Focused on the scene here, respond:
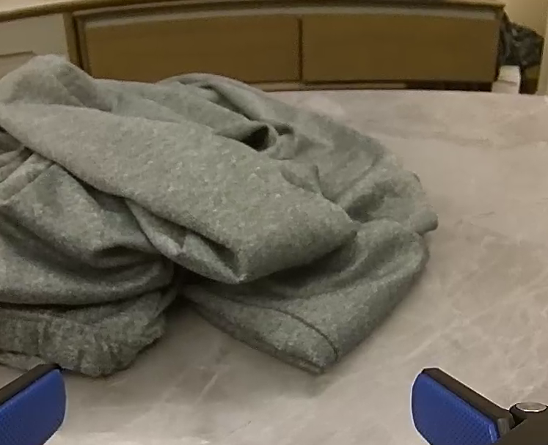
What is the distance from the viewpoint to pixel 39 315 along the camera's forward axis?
0.679ft

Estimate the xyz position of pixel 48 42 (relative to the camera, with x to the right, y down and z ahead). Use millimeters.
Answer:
(-526, -437, 1174)

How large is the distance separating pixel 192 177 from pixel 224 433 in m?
0.101

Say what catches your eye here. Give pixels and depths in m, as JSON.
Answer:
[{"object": "crumpled grey garment", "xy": [155, 218], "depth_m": 0.210}]

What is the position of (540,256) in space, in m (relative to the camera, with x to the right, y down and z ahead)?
(0.158, 0.018, 0.297)

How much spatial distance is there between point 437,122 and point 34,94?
0.340m

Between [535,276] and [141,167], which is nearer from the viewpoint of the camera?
[141,167]

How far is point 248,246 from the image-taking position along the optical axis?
20.0 cm

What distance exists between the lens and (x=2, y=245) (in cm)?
20.3

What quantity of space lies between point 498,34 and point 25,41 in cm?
113.3

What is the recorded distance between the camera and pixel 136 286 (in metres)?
0.217

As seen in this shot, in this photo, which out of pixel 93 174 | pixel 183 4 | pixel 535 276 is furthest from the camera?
pixel 183 4

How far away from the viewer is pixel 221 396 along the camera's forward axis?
21.3 centimetres

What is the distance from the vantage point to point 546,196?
35.8 cm

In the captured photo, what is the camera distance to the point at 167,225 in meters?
0.209

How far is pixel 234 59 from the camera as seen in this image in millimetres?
1204

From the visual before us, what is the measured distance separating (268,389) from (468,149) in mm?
288
